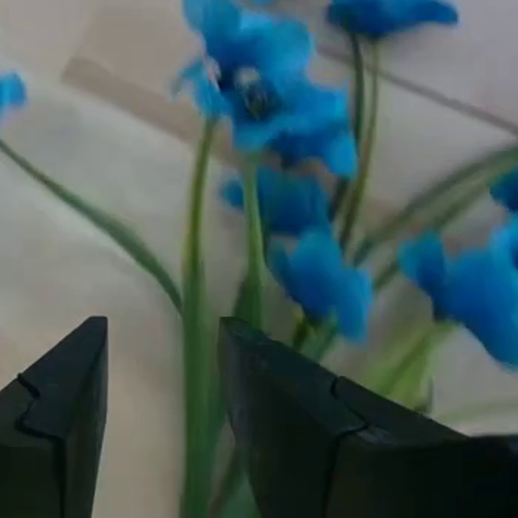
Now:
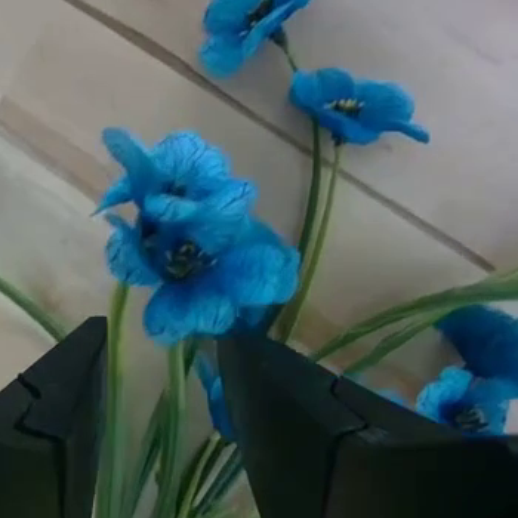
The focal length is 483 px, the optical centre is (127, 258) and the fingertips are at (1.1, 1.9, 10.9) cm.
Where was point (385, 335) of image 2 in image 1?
[442, 206]
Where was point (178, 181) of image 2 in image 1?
[249, 41]
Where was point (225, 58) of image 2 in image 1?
out of view
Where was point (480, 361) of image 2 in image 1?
out of view
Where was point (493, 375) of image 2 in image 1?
out of view
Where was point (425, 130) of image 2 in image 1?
[453, 7]
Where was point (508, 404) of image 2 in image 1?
out of view
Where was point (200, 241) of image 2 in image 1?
[275, 78]
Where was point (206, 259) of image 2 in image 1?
[280, 102]
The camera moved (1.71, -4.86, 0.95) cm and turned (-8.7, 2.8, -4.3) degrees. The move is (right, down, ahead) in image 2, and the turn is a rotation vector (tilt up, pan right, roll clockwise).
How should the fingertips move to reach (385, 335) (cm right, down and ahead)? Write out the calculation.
In image 1: (442, 206)
Lens distortion: small
With the camera's turn undone = (442, 206) rotated by (8.7, -2.8, 4.3) degrees = (422, 156)
Parallax in y = 156 − 335 = -179 px
Pixels from centre = 156 − 258 = -102 px
Depth = (focal length × move down − pixels from centre × move ahead) ÷ parallax = (483 × (-4.86) − (-102) × 0.95) ÷ (-179) = (-2347.38 − (-96.9)) ÷ (-179) = -2250.48 ÷ (-179) = 12.6 cm
Right of the camera = (x − centre x) × depth ÷ focal length = (385 − 127) × 12.6 ÷ 483 = 6.7 cm
Down from the camera = (y − centre y) × depth ÷ focal length = (335 − 258) × 12.6 ÷ 483 = 2.0 cm
Offset = (right, down, depth) − fingertips = (6.7, 2.0, 12.6) − (1.1, 1.9, 10.9) = (5.6, 0.1, 1.7) cm
Between the fingers? no
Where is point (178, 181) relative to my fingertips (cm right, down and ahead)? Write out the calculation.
In image 1: (249, 41)
Lens distortion: small
With the camera's turn undone = (249, 41) rotated by (8.7, -2.8, 4.3) degrees = (253, -41)
Parallax in y = -41 − 181 = -222 px
Pixels from centre = -41 − 258 = -299 px
Depth = (focal length × move down − pixels from centre × move ahead) ÷ parallax = (483 × (-4.86) − (-299) × 0.95) ÷ (-222) = (-2347.38 − (-284.05)) ÷ (-222) = -2063.33 ÷ (-222) = 9.3 cm
Right of the camera = (x − centre x) × depth ÷ focal length = (178 − 127) × 9.3 ÷ 483 = 1.0 cm
Down from the camera = (y − centre y) × depth ÷ focal length = (181 − 258) × 9.3 ÷ 483 = -1.5 cm
Offset = (right, down, depth) − fingertips = (1.0, -1.5, 9.3) − (1.1, 1.9, 10.9) = (-0.1, -3.4, -1.6) cm
Between the fingers? no
